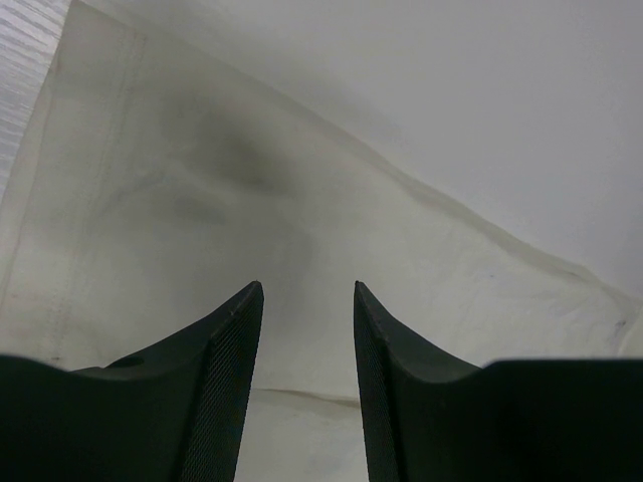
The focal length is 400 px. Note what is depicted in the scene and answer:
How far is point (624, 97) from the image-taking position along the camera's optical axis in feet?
0.830

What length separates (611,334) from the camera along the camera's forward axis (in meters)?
0.367

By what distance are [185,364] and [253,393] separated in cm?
15.4

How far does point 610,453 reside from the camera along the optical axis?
0.098 feet

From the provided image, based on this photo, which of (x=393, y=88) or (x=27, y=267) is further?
(x=393, y=88)

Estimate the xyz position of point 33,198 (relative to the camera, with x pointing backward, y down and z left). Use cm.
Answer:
(-14.2, -1.7, 10.5)

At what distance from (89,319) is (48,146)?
72mm

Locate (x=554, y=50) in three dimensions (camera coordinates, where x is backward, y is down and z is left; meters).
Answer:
(-0.215, -0.107, -0.128)

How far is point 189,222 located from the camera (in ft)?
0.552

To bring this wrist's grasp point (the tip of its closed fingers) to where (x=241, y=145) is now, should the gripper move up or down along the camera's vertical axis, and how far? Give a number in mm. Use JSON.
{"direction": "up", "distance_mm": 58}

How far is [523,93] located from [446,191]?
69 mm

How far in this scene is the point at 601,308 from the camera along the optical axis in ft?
1.114

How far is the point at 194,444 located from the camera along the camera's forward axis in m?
0.071

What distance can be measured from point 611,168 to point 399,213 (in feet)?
0.582

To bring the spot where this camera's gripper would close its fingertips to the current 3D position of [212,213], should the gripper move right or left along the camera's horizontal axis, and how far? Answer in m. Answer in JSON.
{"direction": "left", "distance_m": 0.041}

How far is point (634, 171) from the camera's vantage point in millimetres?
286

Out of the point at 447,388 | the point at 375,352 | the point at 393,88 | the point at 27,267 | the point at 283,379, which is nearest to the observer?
the point at 447,388

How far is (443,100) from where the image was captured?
0.198 metres

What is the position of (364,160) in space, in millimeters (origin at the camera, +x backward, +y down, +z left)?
(-192, -41, -21)

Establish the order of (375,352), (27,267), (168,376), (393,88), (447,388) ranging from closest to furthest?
(447,388) < (168,376) < (375,352) < (27,267) < (393,88)

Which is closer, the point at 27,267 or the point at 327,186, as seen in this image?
the point at 27,267

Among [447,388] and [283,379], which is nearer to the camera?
[447,388]

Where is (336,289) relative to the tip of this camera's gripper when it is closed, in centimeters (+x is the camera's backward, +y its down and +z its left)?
(-6.4, 0.8, -1.4)

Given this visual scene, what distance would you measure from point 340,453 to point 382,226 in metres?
0.162

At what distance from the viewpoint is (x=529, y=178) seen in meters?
0.244

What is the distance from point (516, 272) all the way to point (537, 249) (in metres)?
0.022

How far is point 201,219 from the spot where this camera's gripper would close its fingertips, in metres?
0.057
